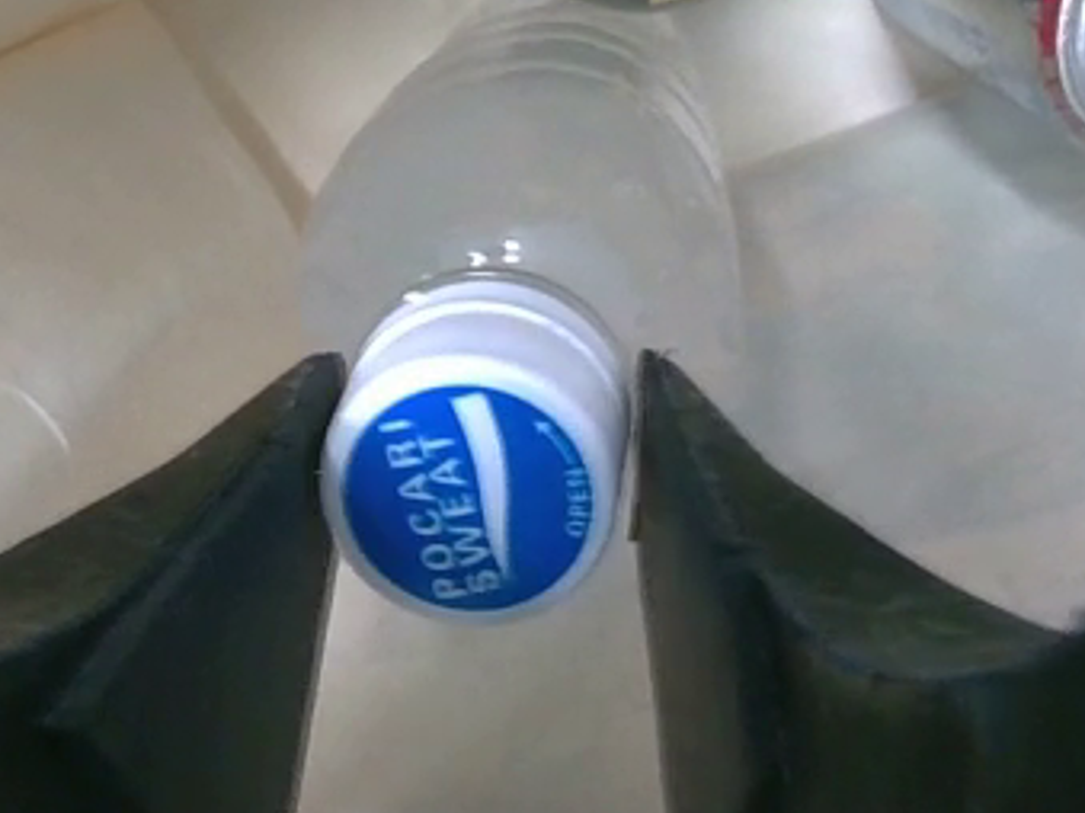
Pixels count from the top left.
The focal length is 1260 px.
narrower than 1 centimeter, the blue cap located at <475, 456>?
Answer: Nope.
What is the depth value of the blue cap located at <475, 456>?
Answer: The depth is 4.8 inches.
